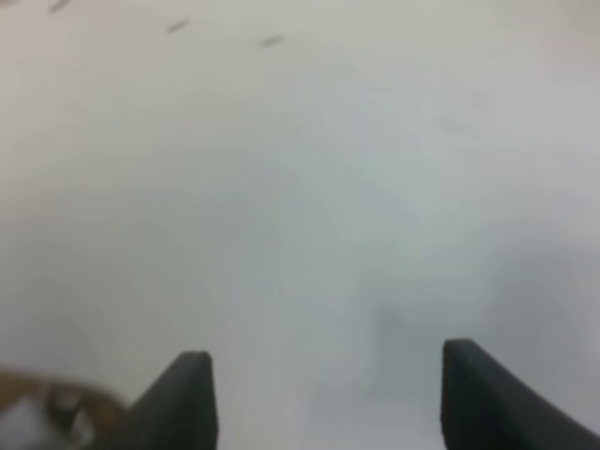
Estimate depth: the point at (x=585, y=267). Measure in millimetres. 317 millimetres.
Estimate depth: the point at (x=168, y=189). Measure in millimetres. 342 millimetres.
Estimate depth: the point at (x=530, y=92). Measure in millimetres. 355 millimetres.
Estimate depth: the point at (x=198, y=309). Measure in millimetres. 316 millimetres.
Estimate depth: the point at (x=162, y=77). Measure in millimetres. 365 millimetres.
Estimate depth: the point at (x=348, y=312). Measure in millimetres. 313 millimetres.
